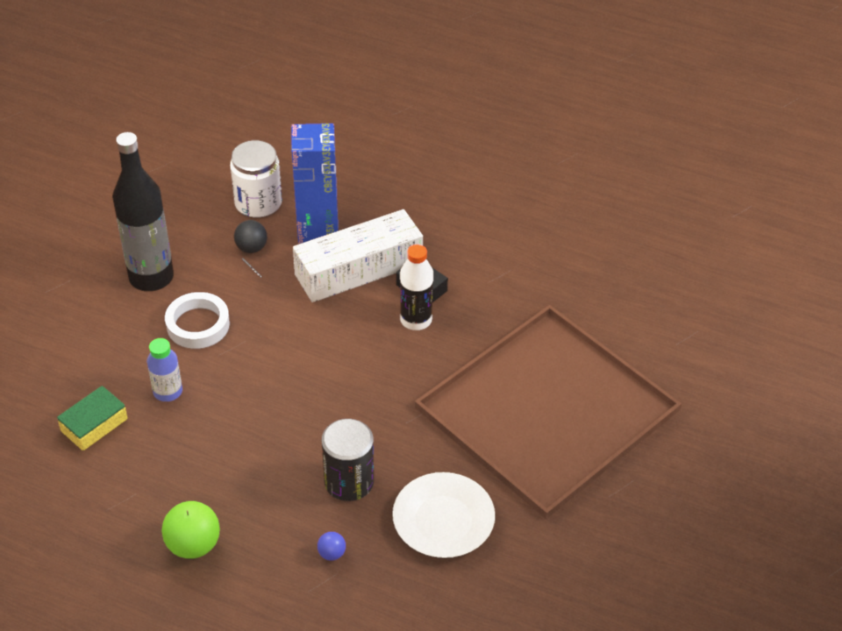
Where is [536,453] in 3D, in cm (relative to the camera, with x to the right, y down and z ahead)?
(17.5, 20.9, 219.1)

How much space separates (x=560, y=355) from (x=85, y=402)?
748 mm

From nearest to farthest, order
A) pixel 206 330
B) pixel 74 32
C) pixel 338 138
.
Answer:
1. pixel 206 330
2. pixel 338 138
3. pixel 74 32

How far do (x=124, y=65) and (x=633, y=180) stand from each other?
1.013 meters

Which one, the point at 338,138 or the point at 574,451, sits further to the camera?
the point at 338,138

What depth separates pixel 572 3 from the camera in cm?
297.5

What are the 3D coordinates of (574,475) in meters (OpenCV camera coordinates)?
(0.229, 0.240, 2.164)

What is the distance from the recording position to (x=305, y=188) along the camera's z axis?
2386 mm

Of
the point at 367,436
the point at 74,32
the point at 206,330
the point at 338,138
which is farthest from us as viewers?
the point at 74,32

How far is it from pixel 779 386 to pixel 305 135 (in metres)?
0.860

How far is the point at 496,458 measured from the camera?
85.95 inches

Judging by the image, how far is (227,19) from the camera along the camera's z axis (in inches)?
115.05

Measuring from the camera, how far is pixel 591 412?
2.246 meters

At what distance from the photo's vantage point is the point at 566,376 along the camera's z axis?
2294 mm

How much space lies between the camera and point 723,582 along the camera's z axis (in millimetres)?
2045

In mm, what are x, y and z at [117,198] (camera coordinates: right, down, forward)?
(-477, -184, 2277)

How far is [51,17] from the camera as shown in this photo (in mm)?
2921

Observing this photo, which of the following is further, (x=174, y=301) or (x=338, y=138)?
(x=338, y=138)

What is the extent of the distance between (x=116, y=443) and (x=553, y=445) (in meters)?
0.666

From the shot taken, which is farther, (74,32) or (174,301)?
(74,32)

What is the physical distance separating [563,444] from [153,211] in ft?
2.435

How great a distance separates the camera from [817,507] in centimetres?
213.3

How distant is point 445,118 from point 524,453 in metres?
0.794
